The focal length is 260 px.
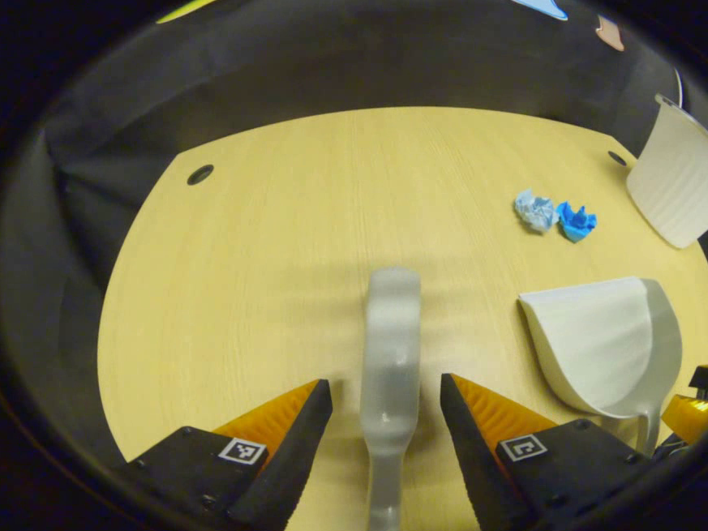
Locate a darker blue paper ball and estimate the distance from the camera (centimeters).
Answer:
[577, 222], 21.1 centimeters

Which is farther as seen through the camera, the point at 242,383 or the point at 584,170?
the point at 584,170

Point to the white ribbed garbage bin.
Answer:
(684, 179)

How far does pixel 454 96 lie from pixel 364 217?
1.138 feet

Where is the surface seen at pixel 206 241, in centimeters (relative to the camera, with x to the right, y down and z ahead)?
(-17.7, -3.2, 26.9)

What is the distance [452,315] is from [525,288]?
0.084 metres

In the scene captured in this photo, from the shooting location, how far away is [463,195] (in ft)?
0.894

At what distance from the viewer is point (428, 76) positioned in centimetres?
30.2

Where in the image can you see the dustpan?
(607, 345)

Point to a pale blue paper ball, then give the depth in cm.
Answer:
[535, 211], 22.4 cm

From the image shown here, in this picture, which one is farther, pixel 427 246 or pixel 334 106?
pixel 334 106

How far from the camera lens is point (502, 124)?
13.68 inches

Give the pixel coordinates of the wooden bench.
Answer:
[254,281]

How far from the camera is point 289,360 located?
0.194m

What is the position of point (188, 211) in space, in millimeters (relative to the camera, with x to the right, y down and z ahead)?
(-236, -84, 301)

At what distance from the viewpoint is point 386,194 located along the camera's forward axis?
28.2 centimetres

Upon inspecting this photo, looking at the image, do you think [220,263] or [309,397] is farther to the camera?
[220,263]

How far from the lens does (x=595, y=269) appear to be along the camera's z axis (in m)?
0.200

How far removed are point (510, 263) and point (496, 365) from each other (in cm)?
11.5

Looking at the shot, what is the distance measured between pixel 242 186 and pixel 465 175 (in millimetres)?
296

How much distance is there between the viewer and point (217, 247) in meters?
0.262

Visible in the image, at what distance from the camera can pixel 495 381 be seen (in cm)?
16.8
